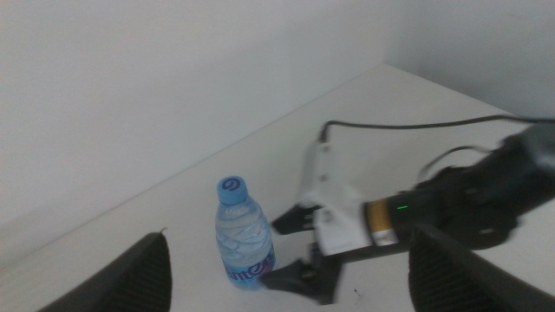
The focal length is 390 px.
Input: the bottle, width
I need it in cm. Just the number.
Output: 6.5
